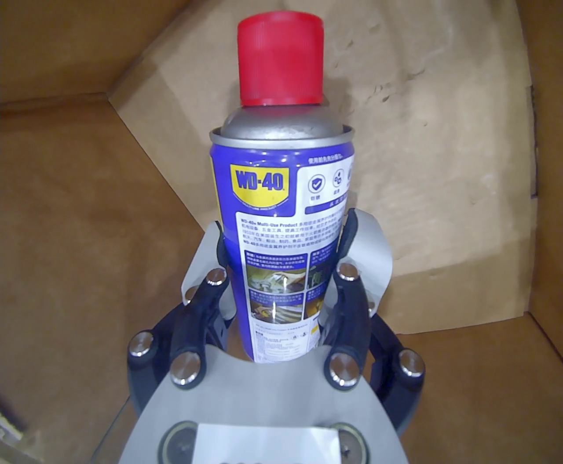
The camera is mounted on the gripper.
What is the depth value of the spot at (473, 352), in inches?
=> Depth: 6 inches.
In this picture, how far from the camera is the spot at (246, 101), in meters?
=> Roughly 0.08 meters.
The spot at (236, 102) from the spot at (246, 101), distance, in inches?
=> That's roughly 2 inches.
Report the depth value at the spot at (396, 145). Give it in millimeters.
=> Maybe 118 millimeters.
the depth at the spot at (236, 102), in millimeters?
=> 124 millimeters.
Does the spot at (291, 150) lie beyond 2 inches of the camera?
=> Yes.
